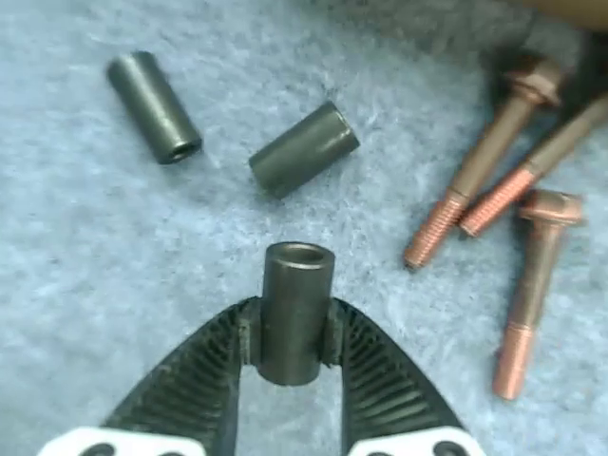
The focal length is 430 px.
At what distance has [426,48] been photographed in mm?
140

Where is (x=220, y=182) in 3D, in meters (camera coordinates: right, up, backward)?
(-0.034, 0.017, -0.157)

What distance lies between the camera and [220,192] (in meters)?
0.158

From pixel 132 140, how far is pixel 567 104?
0.492 ft

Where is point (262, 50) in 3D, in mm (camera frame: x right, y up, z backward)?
(-18, 61, -146)

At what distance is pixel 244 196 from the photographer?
0.515ft

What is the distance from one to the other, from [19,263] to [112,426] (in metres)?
0.129

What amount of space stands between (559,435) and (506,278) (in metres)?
0.063

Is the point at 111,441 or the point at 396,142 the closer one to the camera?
the point at 111,441

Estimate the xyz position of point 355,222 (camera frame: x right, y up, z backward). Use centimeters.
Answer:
(1.5, 0.2, -15.4)

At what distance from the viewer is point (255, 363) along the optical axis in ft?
0.375

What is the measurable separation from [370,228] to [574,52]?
0.085 meters

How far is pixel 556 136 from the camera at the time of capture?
133 mm

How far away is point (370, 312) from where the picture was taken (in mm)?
159

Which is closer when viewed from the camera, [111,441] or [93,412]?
[111,441]

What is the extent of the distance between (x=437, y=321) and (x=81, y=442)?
4.74 inches

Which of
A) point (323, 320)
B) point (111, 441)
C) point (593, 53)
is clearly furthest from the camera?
point (593, 53)

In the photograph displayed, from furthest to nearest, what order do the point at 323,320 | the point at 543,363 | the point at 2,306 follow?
1. the point at 2,306
2. the point at 543,363
3. the point at 323,320

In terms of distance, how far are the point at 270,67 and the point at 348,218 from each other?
0.193ft

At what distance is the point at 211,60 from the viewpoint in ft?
0.489

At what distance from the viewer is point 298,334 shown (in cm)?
11.0

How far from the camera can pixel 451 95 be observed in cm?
14.2

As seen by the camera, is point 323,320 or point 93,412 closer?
point 323,320
